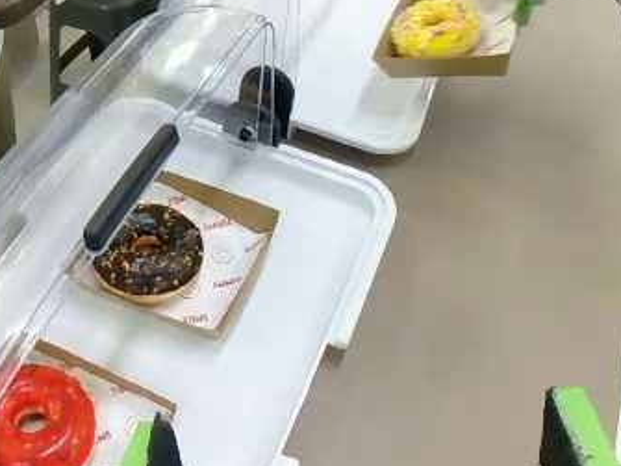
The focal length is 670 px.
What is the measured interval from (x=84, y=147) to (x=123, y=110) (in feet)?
0.126

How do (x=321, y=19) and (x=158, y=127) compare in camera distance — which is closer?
(x=158, y=127)

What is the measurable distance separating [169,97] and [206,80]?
0.106 ft

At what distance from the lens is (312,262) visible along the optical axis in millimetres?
568

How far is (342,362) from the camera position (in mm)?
526

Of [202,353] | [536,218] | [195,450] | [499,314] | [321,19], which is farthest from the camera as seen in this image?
[321,19]

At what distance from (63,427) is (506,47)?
508 millimetres

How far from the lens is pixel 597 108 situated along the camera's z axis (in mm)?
776

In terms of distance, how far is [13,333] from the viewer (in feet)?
1.064

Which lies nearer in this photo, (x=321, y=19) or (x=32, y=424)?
(x=32, y=424)

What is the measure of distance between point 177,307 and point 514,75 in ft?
1.687

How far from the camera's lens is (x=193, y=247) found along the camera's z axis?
0.535 m

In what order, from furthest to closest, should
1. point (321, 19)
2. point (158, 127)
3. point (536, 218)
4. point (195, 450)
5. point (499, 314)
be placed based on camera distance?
point (321, 19) > point (536, 218) > point (499, 314) > point (195, 450) > point (158, 127)

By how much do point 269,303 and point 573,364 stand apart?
0.887ft

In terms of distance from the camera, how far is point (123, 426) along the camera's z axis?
0.449m

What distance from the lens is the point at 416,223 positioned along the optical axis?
622mm

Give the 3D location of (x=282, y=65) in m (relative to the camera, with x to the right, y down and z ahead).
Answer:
(-0.029, -0.178, 0.701)

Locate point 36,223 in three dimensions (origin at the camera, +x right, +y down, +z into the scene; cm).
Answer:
(-15.1, -0.5, 35.0)

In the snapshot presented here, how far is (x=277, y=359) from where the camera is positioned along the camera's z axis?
20.01 inches

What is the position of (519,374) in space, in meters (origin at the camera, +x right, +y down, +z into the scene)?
(0.177, 0.119, 0.541)

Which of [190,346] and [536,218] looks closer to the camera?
[190,346]

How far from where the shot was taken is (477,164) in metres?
0.683

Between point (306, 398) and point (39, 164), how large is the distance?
0.261 meters
